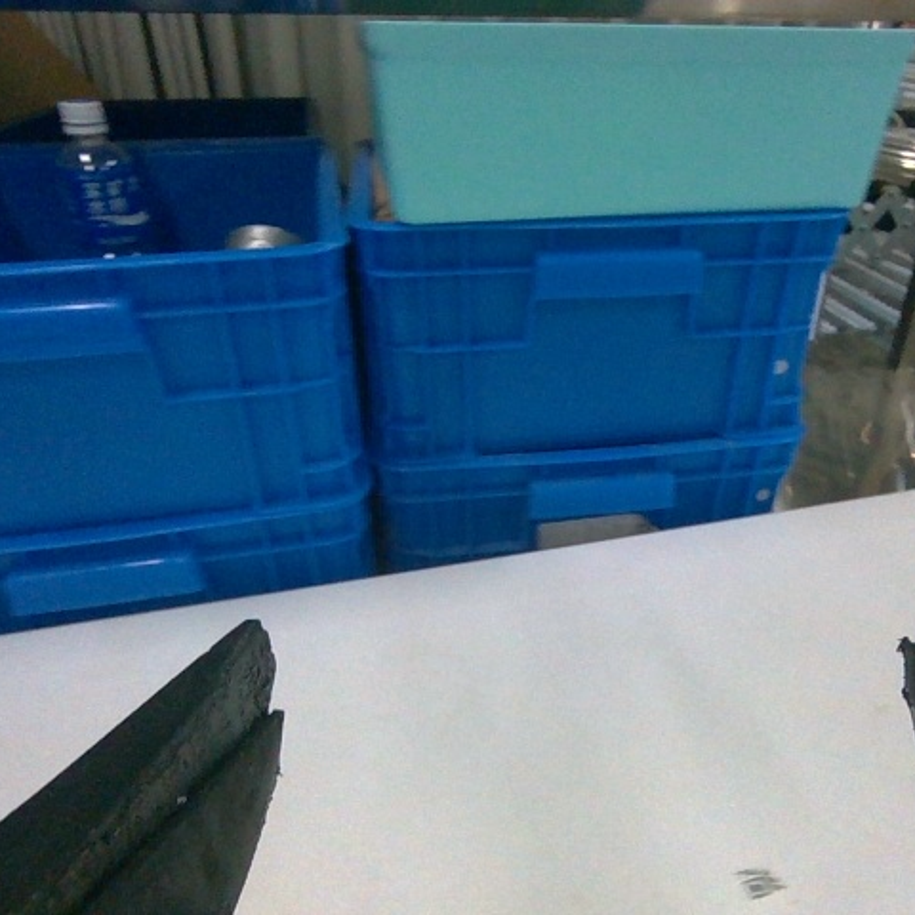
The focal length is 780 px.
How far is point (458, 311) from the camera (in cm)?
48.0
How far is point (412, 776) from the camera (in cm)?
37.3
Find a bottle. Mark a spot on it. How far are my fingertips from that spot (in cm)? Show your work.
Where the fingertips would meet: pixel (597, 650), depth ≈ 10.0 cm
Bottle: pixel (100, 176), depth ≈ 64.5 cm
Ahead = object depth − fingertip depth = 64.5 − 10.0 = 54.5 cm
Right of the fingertips ≈ -36.9 cm
Down from the fingertips ≈ -27.4 cm
Distance = √(ahead² + right² + down²) = √(54.5² + (-36.9)² + (-27.4)²) = 71.3 cm
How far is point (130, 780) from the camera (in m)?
0.072
